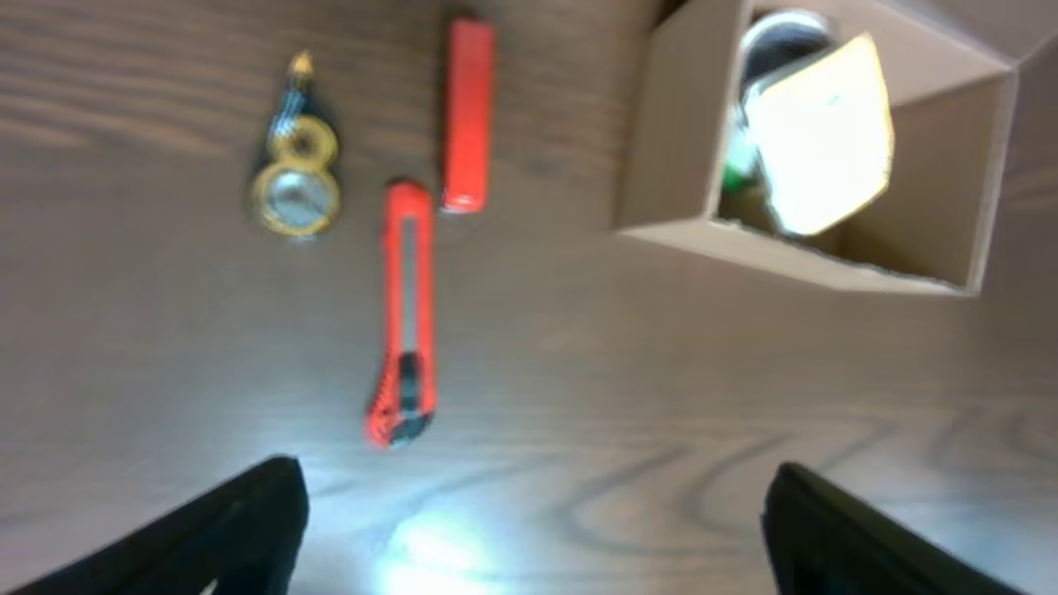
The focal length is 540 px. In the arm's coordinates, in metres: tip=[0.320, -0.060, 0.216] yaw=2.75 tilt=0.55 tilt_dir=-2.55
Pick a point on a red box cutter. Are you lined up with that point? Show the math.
Red box cutter: pixel (405, 399)
Going straight down, the gripper lands at: (405, 354)
Gap right in the image ~ 0.000 m
Gap up in the image ~ -0.025 m
Image right, in the arm's axes = (cos(yaw), sin(yaw)) = (cos(2.75), sin(2.75)) = (-0.924, 0.382)
Image up, in the arm's axes = (-sin(yaw), cos(yaw)) = (-0.382, -0.924)
Move = gap right * image right + gap up * image up = 0.000 * (-0.924, 0.382) + (-0.025) * (-0.382, -0.924) = (0.010, 0.023) m
New position = tip + move = (0.320, -0.060) + (0.010, 0.023) = (0.330, -0.037) m
Length of the move = sqrt(0.010**2 + 0.023**2) = 0.025 m
Lined up (within 0.02 m)? 0.025 >= 0.02, so no
